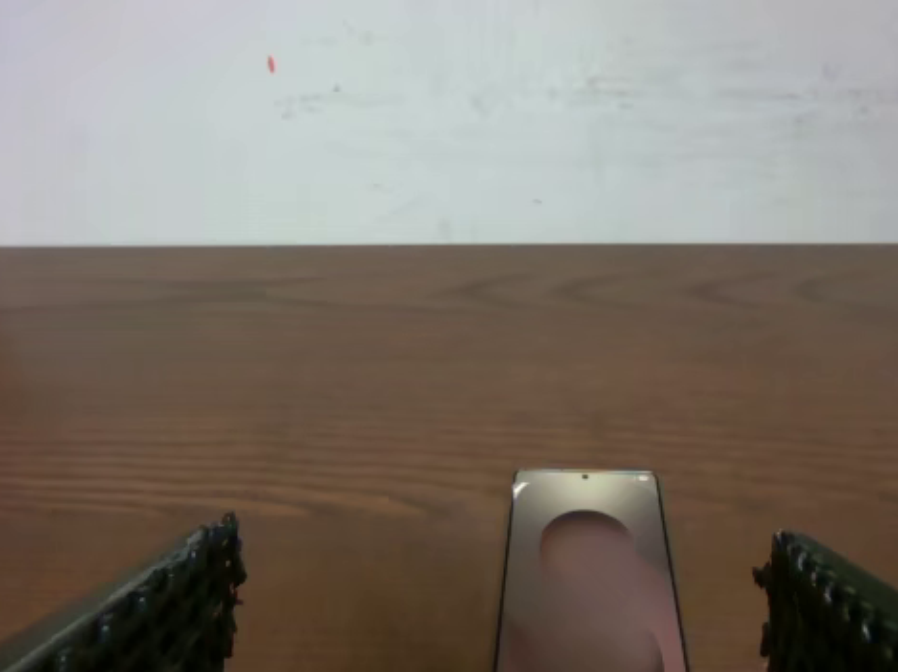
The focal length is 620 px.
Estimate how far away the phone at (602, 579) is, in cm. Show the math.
Actual size: about 7.8 cm
Endpoints: (504, 579), (673, 579)
Size in the image = 673 - 504 = 169 px
Depth = focal length * actual size / size in the image = 620 * 7.8 / 169 = 28.6 cm
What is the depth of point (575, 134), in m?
0.559
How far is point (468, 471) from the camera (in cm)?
34.9
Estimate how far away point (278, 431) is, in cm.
37.8
